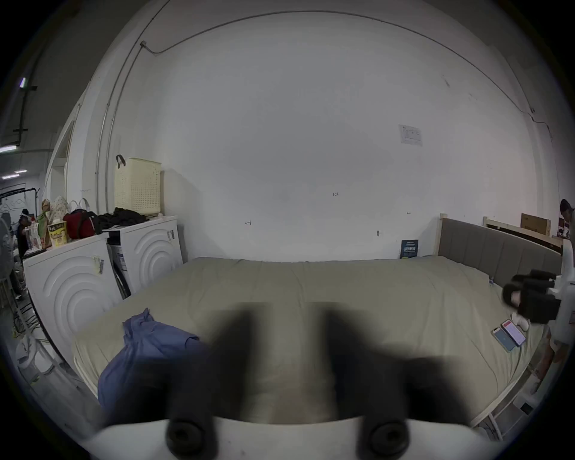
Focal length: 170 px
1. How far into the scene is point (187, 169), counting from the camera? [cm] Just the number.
123.0
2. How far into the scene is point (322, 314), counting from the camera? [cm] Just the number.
59.2
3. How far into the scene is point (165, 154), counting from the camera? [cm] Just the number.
122.5
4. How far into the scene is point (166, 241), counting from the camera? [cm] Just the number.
106.5
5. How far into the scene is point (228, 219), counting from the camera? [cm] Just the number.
127.0
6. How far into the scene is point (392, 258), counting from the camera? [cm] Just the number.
118.9
